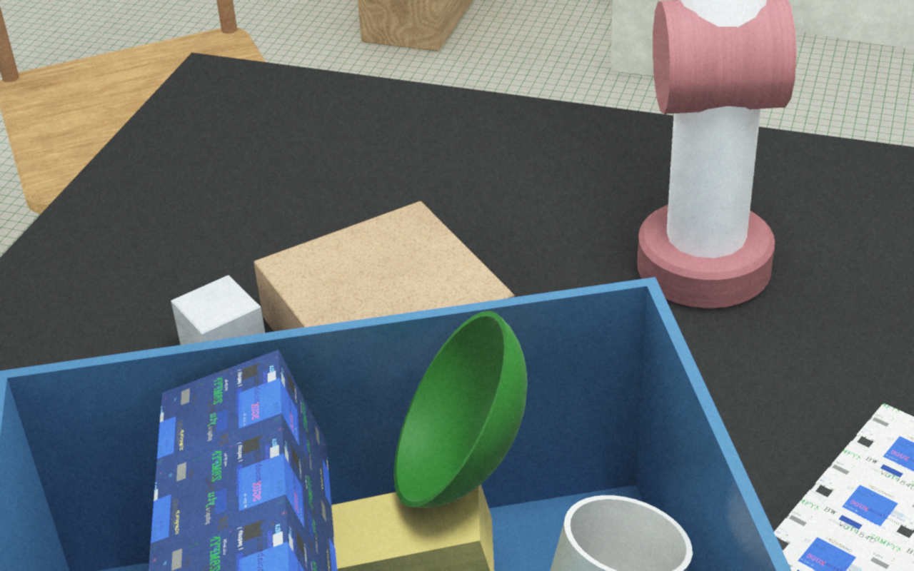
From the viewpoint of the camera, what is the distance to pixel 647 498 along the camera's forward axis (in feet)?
2.951

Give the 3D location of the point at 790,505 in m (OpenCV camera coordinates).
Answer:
(0.215, 0.142, 0.910)

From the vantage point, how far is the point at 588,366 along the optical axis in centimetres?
85.3

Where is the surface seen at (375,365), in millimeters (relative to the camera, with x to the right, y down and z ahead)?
(-47, 46, 823)

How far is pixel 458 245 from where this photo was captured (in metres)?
1.052

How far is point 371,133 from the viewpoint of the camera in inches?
50.45

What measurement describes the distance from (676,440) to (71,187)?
2.150ft

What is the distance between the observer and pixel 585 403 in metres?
0.872

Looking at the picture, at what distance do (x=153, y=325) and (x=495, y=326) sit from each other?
40.3cm

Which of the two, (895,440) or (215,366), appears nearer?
(215,366)

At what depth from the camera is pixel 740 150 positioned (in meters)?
1.004

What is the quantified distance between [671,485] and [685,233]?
0.911ft

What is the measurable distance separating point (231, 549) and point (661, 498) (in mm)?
305

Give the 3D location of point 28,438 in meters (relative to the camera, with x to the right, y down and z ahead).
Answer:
(-0.247, 0.088, 0.811)

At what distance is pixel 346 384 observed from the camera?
0.828 meters

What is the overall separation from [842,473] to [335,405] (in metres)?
0.330

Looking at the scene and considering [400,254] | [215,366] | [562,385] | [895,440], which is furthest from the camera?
[400,254]

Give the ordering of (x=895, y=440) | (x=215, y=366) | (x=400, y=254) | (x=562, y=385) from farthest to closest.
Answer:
(x=400, y=254), (x=895, y=440), (x=562, y=385), (x=215, y=366)

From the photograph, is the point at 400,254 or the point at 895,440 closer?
the point at 895,440

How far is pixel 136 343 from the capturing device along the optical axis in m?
1.064

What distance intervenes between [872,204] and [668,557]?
0.505 meters

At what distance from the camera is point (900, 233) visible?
1131mm

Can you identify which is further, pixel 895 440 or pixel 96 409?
pixel 895 440
